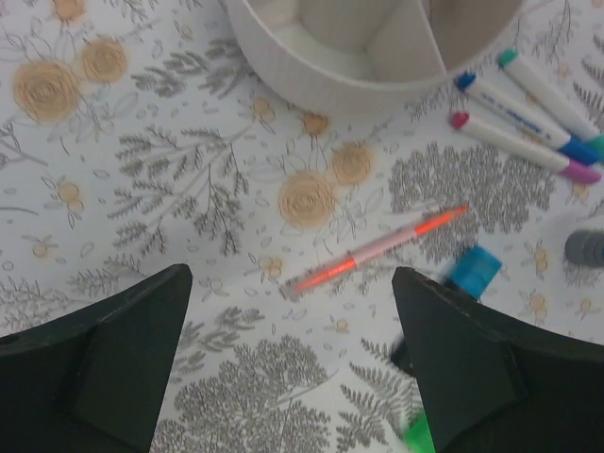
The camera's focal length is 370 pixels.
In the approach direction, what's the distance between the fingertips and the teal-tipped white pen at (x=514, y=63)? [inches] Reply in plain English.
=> Still 7.2 inches.
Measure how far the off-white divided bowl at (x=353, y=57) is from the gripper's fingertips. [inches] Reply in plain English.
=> 6.8 inches from the fingertips.
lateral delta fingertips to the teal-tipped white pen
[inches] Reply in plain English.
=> It comes to 6.3 inches to the right.
